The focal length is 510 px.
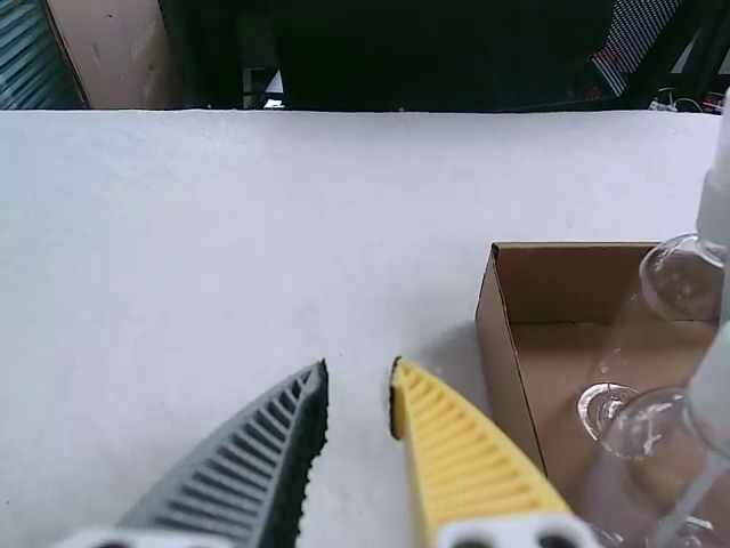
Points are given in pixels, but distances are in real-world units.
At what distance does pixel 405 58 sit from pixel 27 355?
471 mm

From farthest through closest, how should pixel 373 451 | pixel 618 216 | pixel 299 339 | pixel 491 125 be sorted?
pixel 491 125
pixel 618 216
pixel 299 339
pixel 373 451

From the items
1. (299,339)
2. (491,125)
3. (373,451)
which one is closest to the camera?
(373,451)

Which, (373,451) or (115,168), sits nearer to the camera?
(373,451)

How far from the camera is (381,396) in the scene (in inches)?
9.45

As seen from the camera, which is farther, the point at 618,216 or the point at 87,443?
the point at 618,216

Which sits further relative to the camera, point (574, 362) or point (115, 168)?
point (115, 168)

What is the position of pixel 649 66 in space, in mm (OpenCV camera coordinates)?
(332, -245, 607)

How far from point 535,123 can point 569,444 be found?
28.6cm

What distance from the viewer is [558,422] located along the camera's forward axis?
23.1cm

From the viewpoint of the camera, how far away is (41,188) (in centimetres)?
35.6

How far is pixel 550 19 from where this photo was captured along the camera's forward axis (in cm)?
53.4

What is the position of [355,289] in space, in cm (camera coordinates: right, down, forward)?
(-0.7, 0.8, 29.0)

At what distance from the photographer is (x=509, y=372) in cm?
20.5

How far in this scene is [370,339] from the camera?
10.41 inches

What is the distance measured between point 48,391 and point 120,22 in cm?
143.9

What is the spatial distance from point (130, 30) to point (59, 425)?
1493 millimetres

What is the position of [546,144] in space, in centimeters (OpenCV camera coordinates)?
(14.0, -10.2, 40.1)

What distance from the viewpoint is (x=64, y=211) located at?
1.106ft

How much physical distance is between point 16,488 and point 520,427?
200 millimetres

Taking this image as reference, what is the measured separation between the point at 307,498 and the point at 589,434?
125 millimetres

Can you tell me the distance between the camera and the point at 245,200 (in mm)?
350

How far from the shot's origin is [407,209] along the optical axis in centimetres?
34.3
